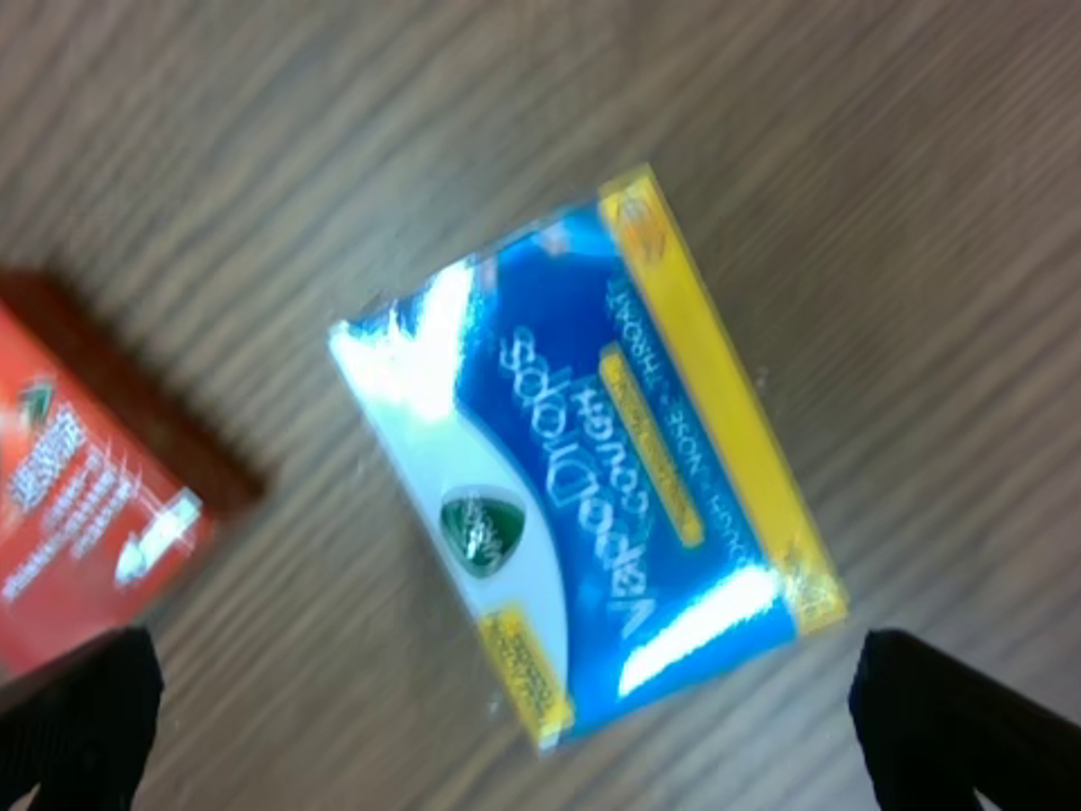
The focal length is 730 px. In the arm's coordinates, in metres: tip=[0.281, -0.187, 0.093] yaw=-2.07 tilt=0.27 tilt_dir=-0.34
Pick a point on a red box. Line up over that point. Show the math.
Red box: at (14, 465)
Spot straight below the gripper: (510, 501)
Gap right in the image ≈ -0.118 m
Gap up in the image ≈ 0.005 m
Image right, in the arm's axes = (cos(yaw), sin(yaw)) = (cos(-2.07), sin(-2.07)) = (-0.479, -0.878)
Image up, in the arm's axes = (-sin(yaw), cos(yaw)) = (0.878, -0.479)
Move = gap right * image right + gap up * image up = -0.118 * (-0.479, -0.878) + 0.005 * (0.878, -0.479) = (0.061, 0.101) m
Goal = tip + move = (0.281, -0.187) + (0.061, 0.101) = (0.342, -0.086) m
Distance to move = sqrt(0.061^2 + 0.101^2) = 0.118 m
Lined up to begin with (within 0.02 m)? 0.118 >= 0.02, so no
